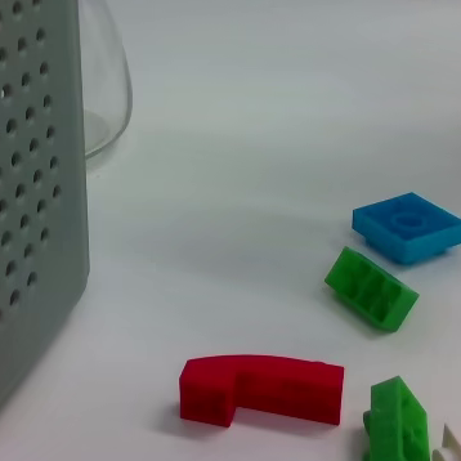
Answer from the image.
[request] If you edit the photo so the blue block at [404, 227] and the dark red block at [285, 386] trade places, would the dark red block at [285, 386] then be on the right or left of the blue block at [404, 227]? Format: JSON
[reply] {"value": "right"}
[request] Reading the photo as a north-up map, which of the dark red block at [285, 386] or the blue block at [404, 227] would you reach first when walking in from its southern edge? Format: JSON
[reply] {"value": "the dark red block"}
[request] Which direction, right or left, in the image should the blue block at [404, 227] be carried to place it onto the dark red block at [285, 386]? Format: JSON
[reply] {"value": "left"}
